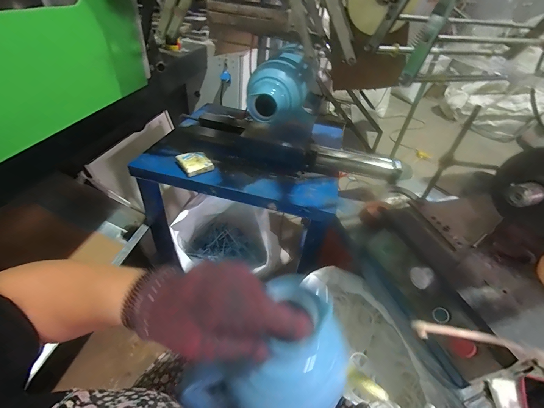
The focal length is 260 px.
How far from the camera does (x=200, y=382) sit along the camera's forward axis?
292mm

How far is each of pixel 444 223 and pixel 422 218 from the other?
48 mm

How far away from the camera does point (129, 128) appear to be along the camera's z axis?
3.383 ft

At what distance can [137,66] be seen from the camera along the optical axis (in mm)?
773

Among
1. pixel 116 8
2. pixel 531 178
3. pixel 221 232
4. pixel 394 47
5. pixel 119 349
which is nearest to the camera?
pixel 531 178

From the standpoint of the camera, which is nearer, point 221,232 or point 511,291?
point 511,291

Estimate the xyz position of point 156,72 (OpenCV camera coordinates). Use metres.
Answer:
(-0.417, -0.473, 0.951)

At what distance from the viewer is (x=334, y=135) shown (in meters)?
1.09

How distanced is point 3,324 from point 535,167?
98.0cm

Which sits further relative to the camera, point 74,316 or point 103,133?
point 103,133

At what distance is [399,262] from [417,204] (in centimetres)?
15.7

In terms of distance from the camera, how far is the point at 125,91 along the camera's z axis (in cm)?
76.7

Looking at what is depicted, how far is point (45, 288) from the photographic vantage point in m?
0.27

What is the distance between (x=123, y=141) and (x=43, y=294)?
0.97 m

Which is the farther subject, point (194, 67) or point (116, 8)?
point (194, 67)

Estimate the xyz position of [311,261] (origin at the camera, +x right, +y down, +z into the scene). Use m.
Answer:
(0.150, 0.222, 1.012)

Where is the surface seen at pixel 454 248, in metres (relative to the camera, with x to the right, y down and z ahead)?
(0.384, 0.095, 0.556)

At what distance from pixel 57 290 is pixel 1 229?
2.871 ft

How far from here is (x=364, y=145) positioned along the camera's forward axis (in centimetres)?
243.4

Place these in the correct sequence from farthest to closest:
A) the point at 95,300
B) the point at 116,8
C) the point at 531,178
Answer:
the point at 116,8 > the point at 531,178 > the point at 95,300

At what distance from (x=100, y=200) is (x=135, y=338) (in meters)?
0.53

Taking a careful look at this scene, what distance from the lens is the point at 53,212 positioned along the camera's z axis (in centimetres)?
94.0

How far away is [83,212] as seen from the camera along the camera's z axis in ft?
3.32
